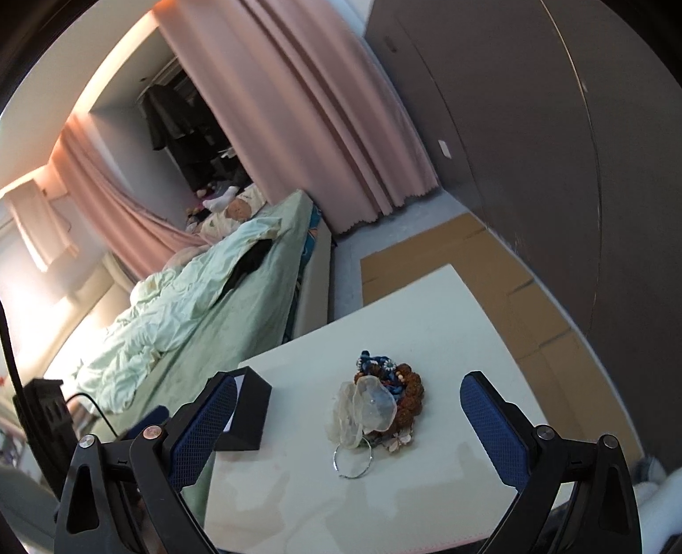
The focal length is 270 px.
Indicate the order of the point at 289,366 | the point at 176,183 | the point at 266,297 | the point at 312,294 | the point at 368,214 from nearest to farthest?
the point at 289,366, the point at 266,297, the point at 312,294, the point at 368,214, the point at 176,183

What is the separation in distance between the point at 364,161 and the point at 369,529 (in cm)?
165.7

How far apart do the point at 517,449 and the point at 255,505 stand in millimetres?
333

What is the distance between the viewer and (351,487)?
0.215 metres

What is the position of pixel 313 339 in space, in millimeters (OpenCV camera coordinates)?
(-47, 105, 447)

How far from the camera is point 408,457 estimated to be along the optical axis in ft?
0.709

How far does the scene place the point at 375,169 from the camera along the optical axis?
1592 millimetres

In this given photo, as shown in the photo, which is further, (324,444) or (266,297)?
(266,297)

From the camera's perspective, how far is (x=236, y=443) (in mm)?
302

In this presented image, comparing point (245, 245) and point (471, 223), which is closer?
point (245, 245)

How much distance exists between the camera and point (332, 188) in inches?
66.15

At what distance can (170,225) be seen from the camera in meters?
1.821

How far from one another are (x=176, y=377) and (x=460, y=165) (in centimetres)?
137.3

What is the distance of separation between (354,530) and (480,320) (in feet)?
0.895

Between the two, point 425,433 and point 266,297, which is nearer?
point 425,433

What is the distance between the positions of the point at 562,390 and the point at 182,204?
292.5 cm

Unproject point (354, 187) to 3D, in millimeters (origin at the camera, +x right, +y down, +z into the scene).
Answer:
(81, -554, 1622)

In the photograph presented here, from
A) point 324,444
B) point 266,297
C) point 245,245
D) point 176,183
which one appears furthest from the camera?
point 176,183

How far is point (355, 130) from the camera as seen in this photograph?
1464mm

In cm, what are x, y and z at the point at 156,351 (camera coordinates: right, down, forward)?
(-69.2, 26.4, 81.8)

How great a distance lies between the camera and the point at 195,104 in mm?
1980

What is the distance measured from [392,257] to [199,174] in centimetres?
184.7

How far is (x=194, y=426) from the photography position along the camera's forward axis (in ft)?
0.218
